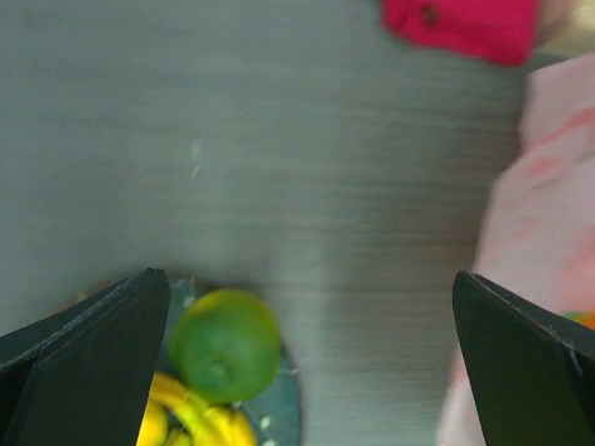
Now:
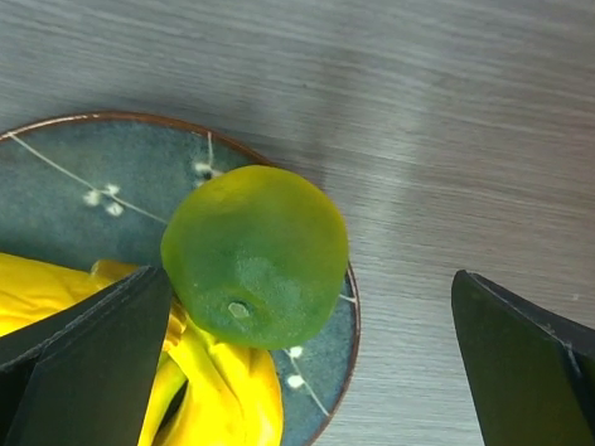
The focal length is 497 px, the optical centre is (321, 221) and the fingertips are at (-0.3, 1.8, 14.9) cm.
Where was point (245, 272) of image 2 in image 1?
[216, 341]
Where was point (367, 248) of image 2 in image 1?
[304, 343]
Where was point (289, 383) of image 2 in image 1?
out of view
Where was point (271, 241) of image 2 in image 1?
[229, 322]
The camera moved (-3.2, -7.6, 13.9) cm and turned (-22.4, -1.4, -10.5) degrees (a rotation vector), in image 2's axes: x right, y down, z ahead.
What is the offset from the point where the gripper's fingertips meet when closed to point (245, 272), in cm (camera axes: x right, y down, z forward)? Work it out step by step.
In image 1: (216, 341)
Lens distortion: small
Corrected for the turn = (216, 341) rotated by (22.4, 1.4, 10.5) degrees = (228, 125)
Parallax in y = 125 − 272 = -147 px
Pixels from centre = 125 − 221 = -96 px
Depth = (focal length × move down − pixels from centre × move ahead) ÷ parallax = (497 × (-7.6) − (-96) × 13.9) ÷ (-147) = (-3777.2 − (-1334.4)) ÷ (-147) = -2442.8 ÷ (-147) = 16.6 cm
Right of the camera = (x − centre x) × depth ÷ focal length = (245 − 321) × 16.6 ÷ 497 = -2.5 cm
Down from the camera = (y − centre y) × depth ÷ focal length = (272 − 221) × 16.6 ÷ 497 = 1.7 cm
From the fingertips = (right, down, depth) − fingertips = (-2.5, 1.7, 16.6) − (-0.3, 1.8, 14.9) = (-2.2, -0.1, 1.7) cm
Is that point where the fingertips would close? maybe
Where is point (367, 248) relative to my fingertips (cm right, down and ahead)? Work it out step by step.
In image 1: (304, 343)
Lens distortion: small
Corrected for the turn = (304, 343) rotated by (22.4, 1.4, 10.5) degrees = (313, 143)
Parallax in y = 143 − 248 = -105 px
Pixels from centre = 143 − 221 = -78 px
Depth = (focal length × move down − pixels from centre × move ahead) ÷ parallax = (497 × (-7.6) − (-78) × 13.9) ÷ (-105) = (-3777.2 − (-1084.2)) ÷ (-105) = -2693 ÷ (-105) = 25.6 cm
Right of the camera = (x − centre x) × depth ÷ focal length = (367 − 321) × 25.6 ÷ 497 = 2.4 cm
Down from the camera = (y − centre y) × depth ÷ focal length = (248 − 221) × 25.6 ÷ 497 = 1.4 cm
From the fingertips = (right, down, depth) − fingertips = (2.4, 1.4, 25.6) − (-0.3, 1.8, 14.9) = (2.7, -0.4, 10.7) cm
Is that point where the fingertips would close? no
